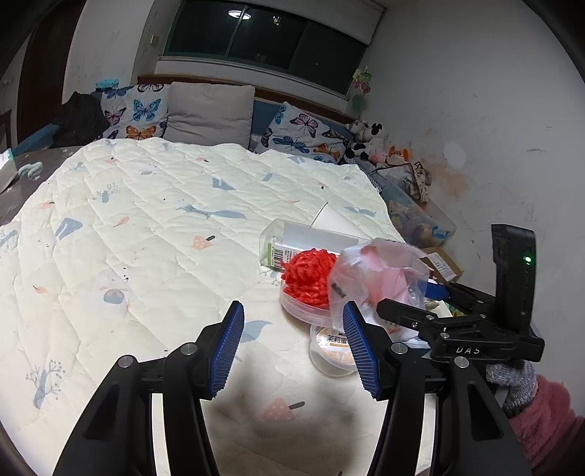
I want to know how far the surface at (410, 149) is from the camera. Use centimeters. 131.8
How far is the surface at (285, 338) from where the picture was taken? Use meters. 0.213
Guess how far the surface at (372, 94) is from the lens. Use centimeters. 166.9
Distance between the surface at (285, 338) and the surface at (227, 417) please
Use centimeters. 9.9
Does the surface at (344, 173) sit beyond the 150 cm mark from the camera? No
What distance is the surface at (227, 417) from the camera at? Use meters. 0.137
